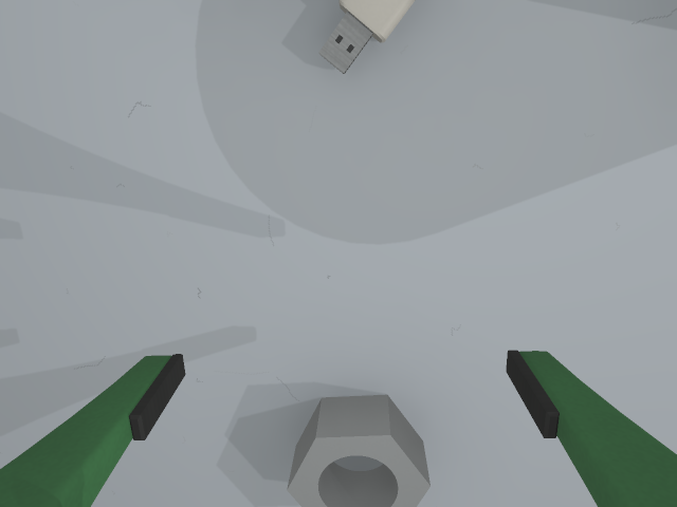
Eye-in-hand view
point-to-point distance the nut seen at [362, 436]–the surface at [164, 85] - 0.116 m
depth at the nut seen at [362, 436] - 0.141 m
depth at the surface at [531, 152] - 0.132 m
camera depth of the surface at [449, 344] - 0.152 m
